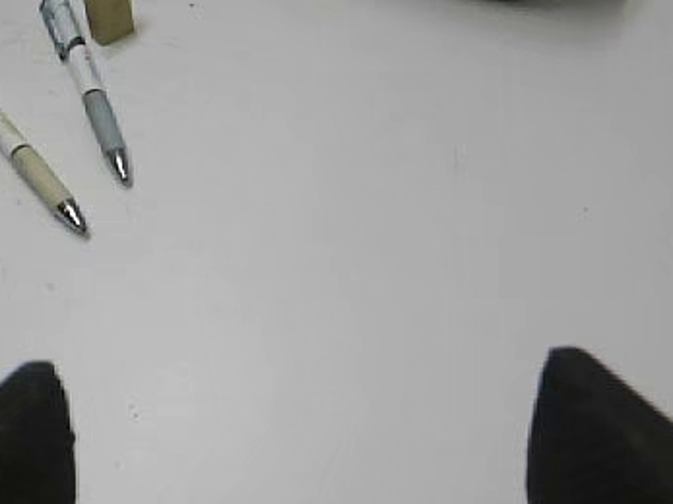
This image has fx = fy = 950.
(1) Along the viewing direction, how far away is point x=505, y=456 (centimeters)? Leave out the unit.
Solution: 36.0
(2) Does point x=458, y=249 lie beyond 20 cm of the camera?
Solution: yep
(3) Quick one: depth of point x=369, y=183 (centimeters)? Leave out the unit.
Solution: 43.7
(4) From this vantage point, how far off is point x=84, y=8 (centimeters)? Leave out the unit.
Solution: 49.7
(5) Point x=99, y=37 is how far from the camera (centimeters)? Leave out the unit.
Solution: 48.0
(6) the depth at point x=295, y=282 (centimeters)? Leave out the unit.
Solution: 40.2
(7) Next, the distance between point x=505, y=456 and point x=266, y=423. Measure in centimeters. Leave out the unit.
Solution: 9.1
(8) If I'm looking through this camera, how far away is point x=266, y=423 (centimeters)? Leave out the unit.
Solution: 36.3
